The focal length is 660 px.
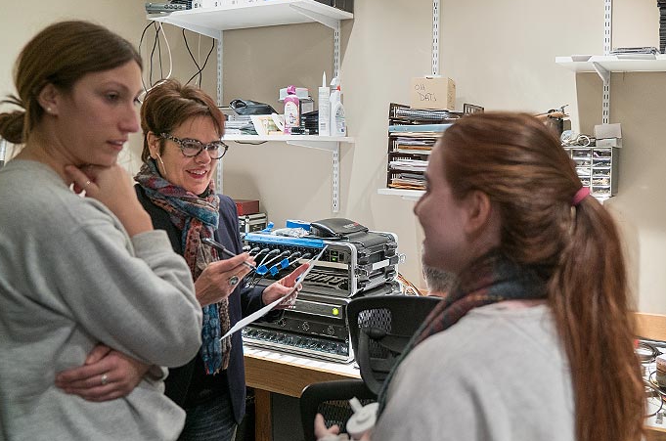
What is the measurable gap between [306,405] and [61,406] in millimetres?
663

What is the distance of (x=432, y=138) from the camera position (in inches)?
102

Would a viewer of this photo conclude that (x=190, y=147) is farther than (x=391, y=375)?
Yes

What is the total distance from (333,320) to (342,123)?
1.04 m

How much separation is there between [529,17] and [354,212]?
1139 millimetres

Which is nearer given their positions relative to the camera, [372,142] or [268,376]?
[268,376]

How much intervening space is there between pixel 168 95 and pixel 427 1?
152cm

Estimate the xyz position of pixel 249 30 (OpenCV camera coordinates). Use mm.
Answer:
(-420, -958, 3347)

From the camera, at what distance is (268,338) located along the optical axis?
8.08ft

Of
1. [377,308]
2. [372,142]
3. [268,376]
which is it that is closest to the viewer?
[377,308]

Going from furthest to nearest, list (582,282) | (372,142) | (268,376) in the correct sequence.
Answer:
1. (372,142)
2. (268,376)
3. (582,282)

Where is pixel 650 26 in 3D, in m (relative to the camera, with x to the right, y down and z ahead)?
(1.19, -0.72, 2.48)

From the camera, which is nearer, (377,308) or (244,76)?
(377,308)

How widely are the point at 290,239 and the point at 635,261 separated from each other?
51.8 inches

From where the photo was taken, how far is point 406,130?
2672 millimetres

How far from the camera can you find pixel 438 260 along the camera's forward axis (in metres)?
1.00

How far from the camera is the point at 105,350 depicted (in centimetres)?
105

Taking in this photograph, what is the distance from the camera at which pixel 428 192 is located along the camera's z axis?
3.29 ft

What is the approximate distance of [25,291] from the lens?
3.23 feet

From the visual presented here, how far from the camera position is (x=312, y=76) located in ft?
10.4

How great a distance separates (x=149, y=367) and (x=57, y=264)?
0.24 m

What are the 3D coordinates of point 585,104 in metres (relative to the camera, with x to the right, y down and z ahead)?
(1.00, -0.46, 2.63)

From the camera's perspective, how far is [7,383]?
991mm
